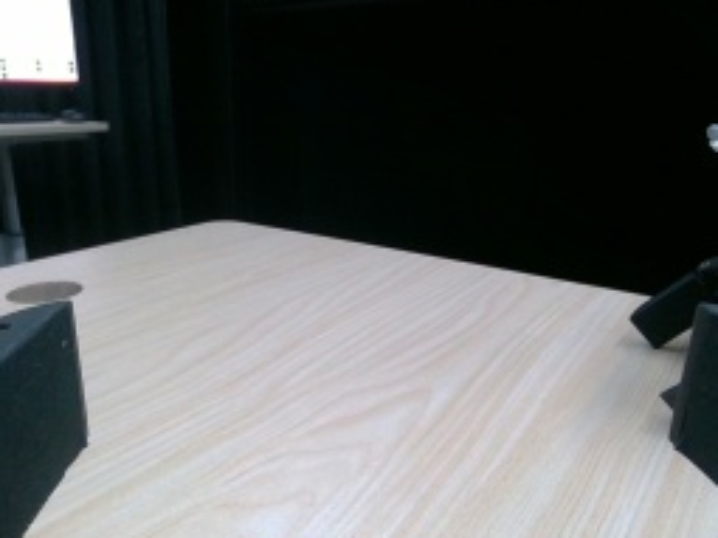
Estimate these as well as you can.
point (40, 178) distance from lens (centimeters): 225.8
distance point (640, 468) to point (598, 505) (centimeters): 3.3
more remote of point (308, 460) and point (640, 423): point (640, 423)
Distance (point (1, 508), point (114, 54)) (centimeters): 265.3
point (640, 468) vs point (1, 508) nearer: point (1, 508)
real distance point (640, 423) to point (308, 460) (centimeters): 14.7
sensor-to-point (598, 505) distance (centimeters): 21.7
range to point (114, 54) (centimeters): 238.9
